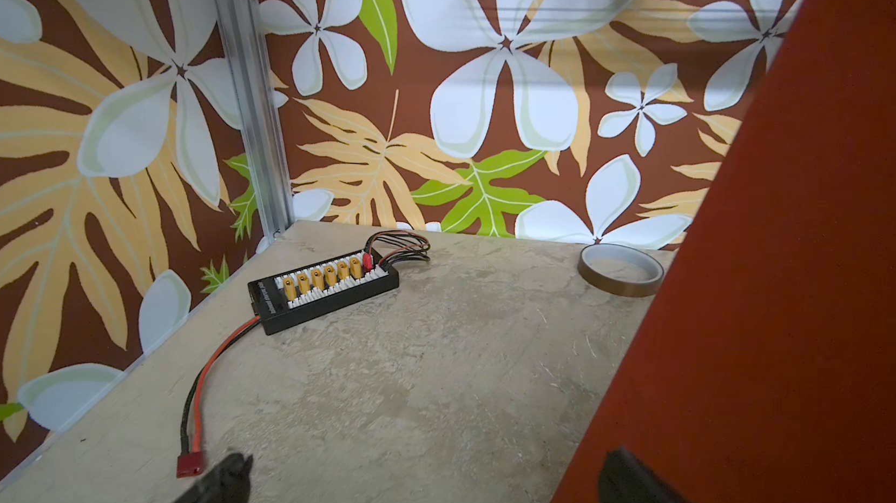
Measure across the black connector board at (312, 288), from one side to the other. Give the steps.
True size: about 11.1 cm
Edge pixels: (254, 310), (365, 269)
Size in the image = sqrt((365 - 254)^2 + (310 - 269)^2) = 118 px
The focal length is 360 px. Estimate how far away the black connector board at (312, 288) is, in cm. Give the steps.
Depth = focal length * true size / size in the image = 360 * 11.1 / 118 = 33.9 cm
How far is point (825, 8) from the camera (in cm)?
7.8
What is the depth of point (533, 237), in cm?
53.4
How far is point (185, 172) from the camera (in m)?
0.40
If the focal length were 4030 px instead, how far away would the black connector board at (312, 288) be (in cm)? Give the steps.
Depth = focal length * true size / size in the image = 4030 * 11.1 / 118 = 379.1 cm
